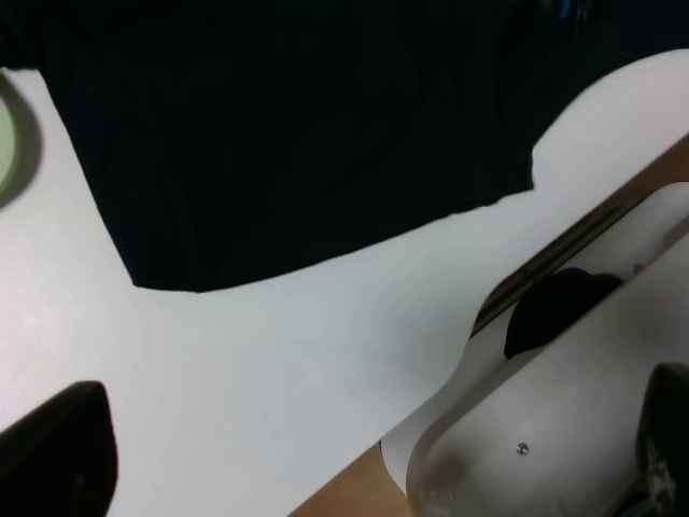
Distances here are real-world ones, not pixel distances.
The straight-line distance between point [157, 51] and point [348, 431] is 20 cm.
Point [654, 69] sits 34 cm from the camera.
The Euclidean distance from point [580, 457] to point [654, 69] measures 24 cm.
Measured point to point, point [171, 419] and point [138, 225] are 9 cm apart.
